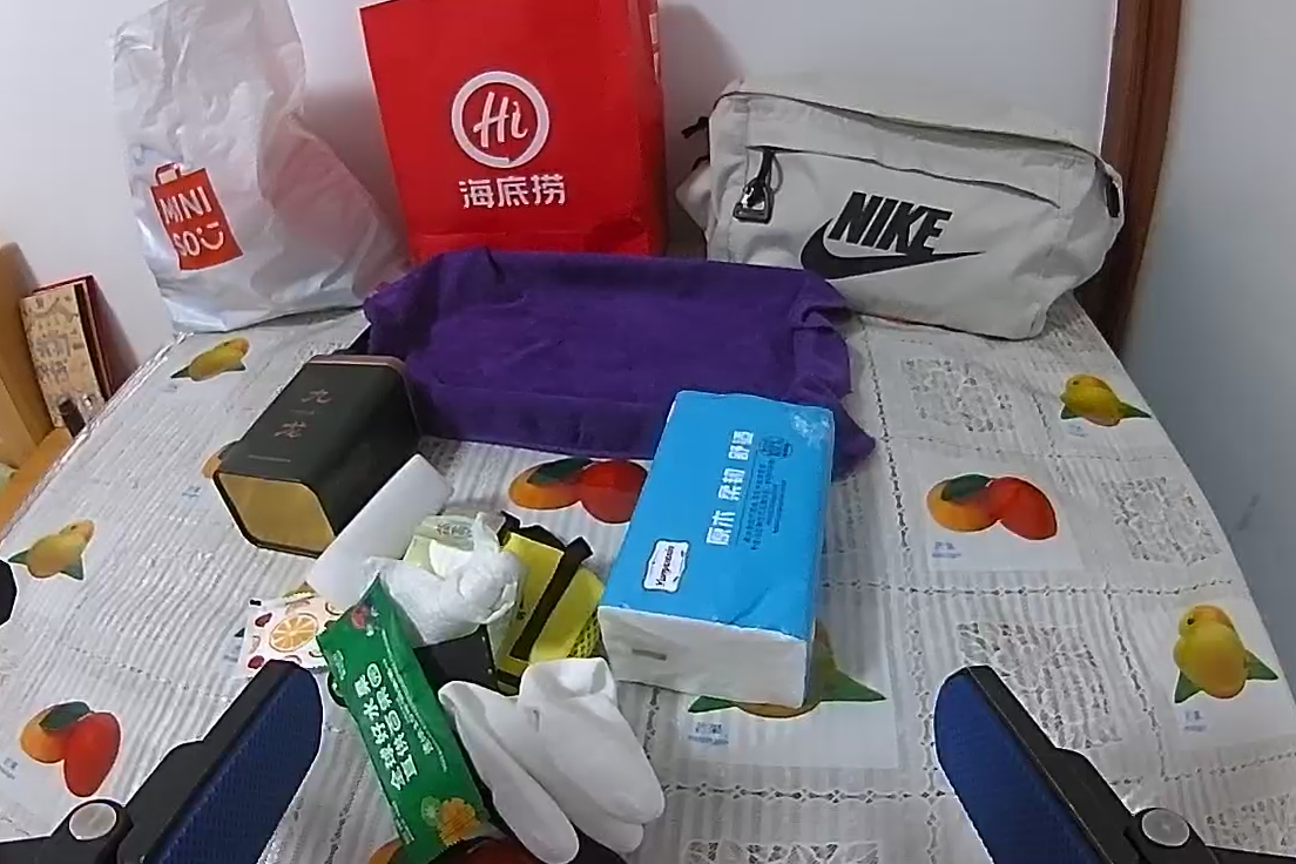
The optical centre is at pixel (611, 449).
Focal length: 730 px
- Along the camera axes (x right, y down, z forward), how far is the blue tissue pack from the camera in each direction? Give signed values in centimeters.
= [3.2, 5.9, 28.5]
